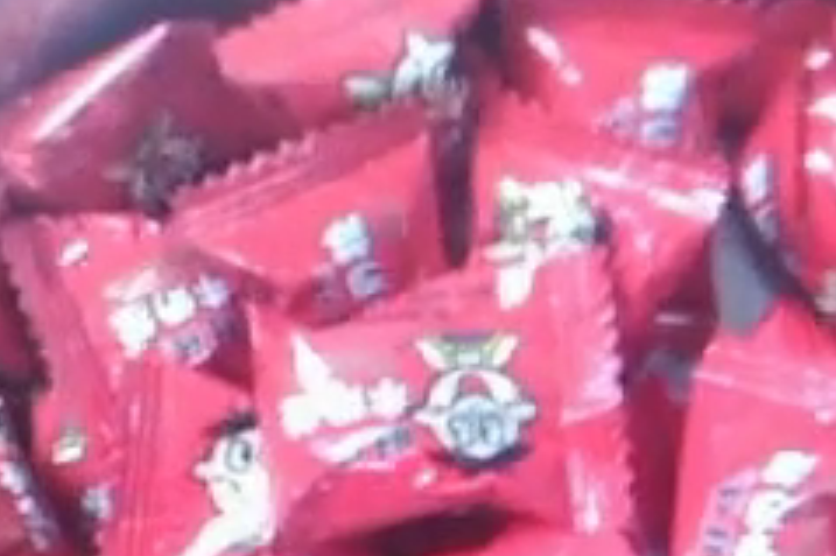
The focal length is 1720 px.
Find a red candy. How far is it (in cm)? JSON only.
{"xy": [473, 396], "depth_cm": 18.2}
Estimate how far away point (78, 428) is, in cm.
19.8
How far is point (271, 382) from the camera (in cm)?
18.7
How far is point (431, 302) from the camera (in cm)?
18.7
